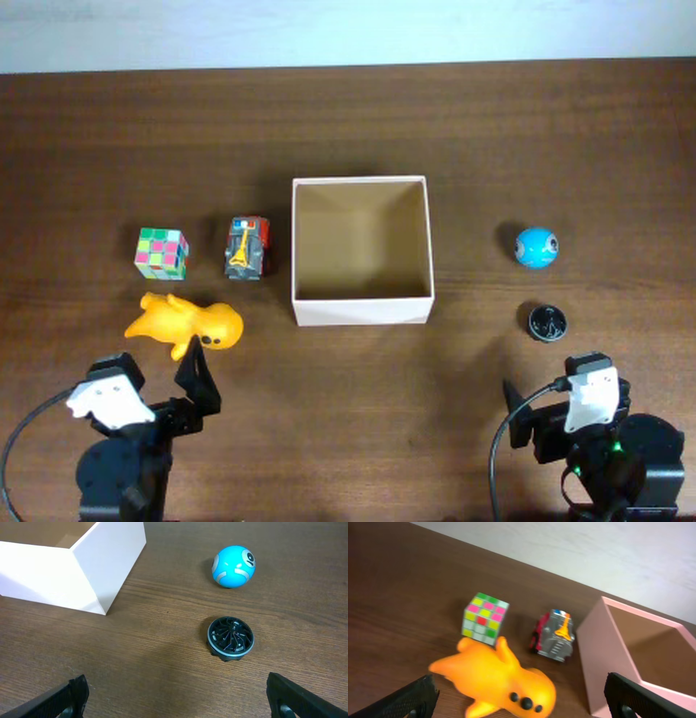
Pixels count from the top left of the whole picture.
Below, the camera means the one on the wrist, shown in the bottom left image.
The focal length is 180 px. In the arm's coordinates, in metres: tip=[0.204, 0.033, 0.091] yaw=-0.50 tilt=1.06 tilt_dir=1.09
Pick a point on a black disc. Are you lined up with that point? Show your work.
Black disc: at (230, 637)
Where the gripper would land if it went straight down: (174, 714)
Offset right in the image ≈ 0.063 m
Offset up in the image ≈ 0.076 m
Image right, in the arm's axes = (cos(yaw), sin(yaw)) = (cos(-0.50), sin(-0.50)) = (0.878, -0.479)
Image up, in the arm's axes = (-sin(yaw), cos(yaw)) = (0.479, 0.878)
Move = offset right * image right + offset up * image up = 0.063 * (0.878, -0.479) + 0.076 * (0.479, 0.878) = (0.092, 0.037) m
New position = tip + move = (0.204, 0.033) + (0.092, 0.037) = (0.296, 0.070) m
Distance to move = sqrt(0.092^2 + 0.037^2) = 0.099 m
Lined up (within 0.02 m)? 0.099 >= 0.02, so no
